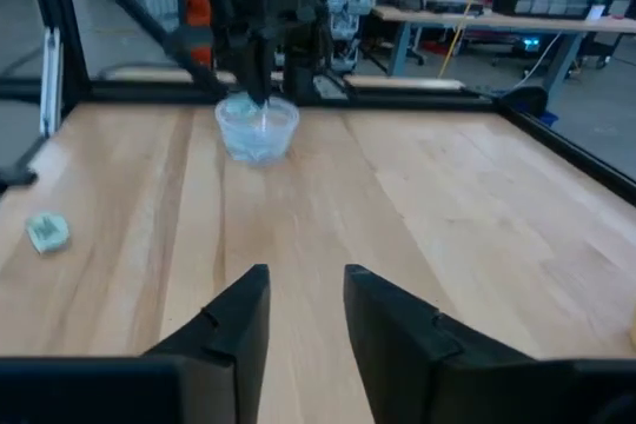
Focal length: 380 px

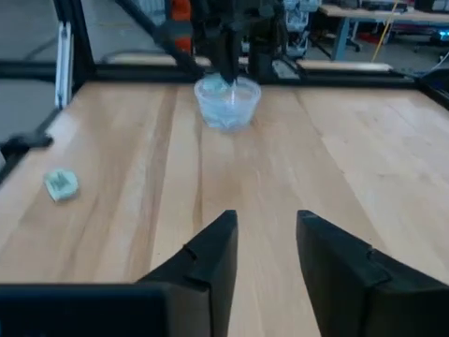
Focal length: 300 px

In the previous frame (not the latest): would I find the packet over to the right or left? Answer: Left.
